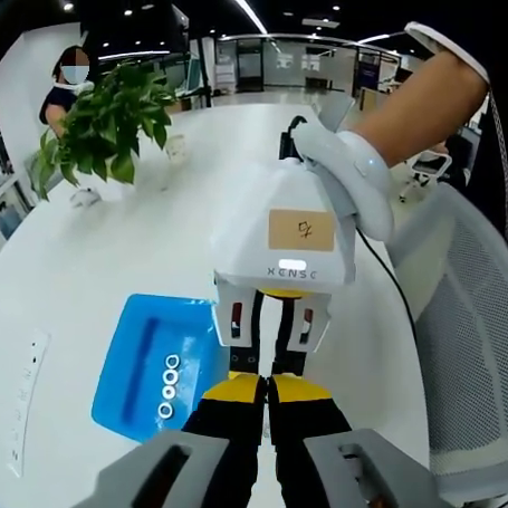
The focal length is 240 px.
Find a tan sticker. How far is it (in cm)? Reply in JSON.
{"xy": [296, 229], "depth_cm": 8.8}
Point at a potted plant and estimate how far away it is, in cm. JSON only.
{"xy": [127, 103], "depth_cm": 34.6}
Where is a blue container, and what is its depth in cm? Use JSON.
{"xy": [160, 326], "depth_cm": 28.8}
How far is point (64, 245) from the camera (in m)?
0.415
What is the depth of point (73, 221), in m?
0.477
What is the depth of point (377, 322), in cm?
28.8
